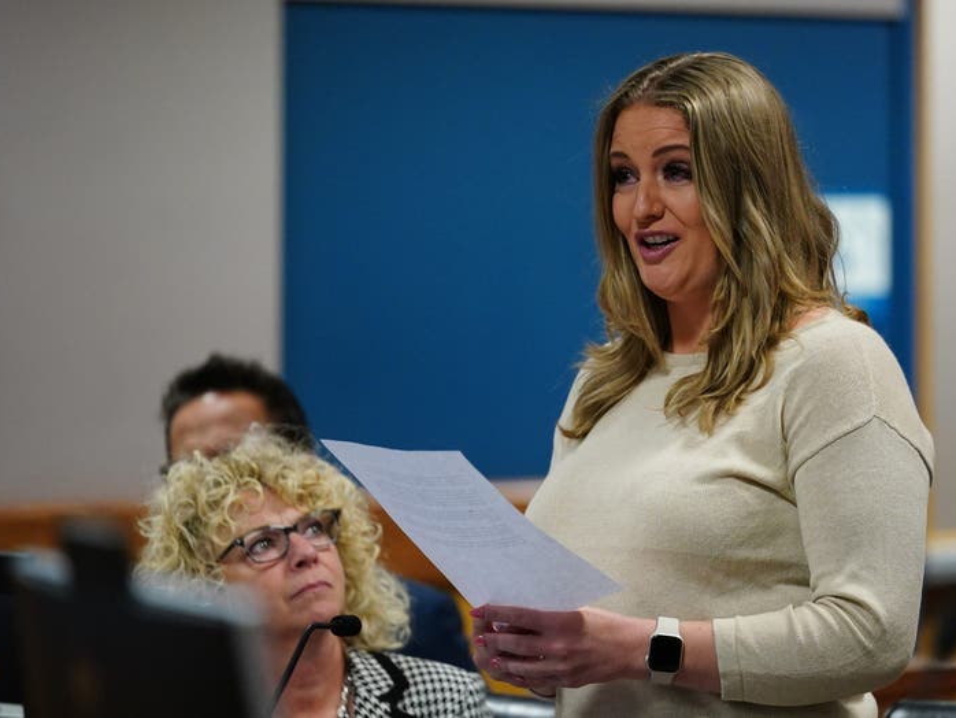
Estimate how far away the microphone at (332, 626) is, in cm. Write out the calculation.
Opposite edges: (273, 699), (361, 620)
Physical size parallel to the image plane ~ 14.9 cm
Size in pixels = sqrt((361 - 273)**2 + (699 - 620)**2) = 118 px
Focal length ~ 4590 px
Depth = focal length * physical size / size in pixels = 4590 * 14.9 / 118 = 579.6 cm
